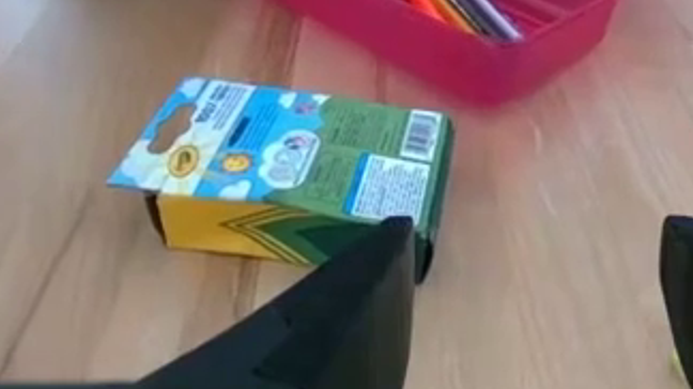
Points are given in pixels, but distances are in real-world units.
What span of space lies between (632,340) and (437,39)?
16.5 cm

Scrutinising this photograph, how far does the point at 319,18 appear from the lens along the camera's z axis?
0.39 meters

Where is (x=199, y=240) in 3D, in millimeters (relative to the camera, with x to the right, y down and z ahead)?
(-52, 16, 270)

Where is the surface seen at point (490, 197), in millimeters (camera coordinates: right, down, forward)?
(62, 1, 294)

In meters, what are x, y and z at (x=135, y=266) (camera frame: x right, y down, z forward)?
(-0.074, 0.025, 0.270)

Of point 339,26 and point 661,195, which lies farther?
point 339,26

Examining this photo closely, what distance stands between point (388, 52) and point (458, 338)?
6.94 inches

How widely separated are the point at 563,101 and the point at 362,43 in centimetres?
11.4

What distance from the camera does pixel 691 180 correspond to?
0.30 metres

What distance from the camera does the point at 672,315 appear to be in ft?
0.31

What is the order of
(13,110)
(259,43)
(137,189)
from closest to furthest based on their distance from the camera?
(137,189), (13,110), (259,43)

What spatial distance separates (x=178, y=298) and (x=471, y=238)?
0.361 ft

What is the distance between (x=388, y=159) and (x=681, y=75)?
0.20 meters

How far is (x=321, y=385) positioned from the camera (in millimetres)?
64

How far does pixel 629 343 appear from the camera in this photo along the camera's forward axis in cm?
23.8

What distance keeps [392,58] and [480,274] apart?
14.7 cm

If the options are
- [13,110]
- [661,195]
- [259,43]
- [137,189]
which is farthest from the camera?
[259,43]

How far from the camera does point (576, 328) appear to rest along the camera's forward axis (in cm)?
24.4

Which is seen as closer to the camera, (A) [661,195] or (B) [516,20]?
(A) [661,195]

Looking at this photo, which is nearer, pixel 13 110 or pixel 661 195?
pixel 661 195

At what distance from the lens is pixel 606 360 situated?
0.23 m

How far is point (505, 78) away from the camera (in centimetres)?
33.0

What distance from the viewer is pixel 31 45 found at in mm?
378
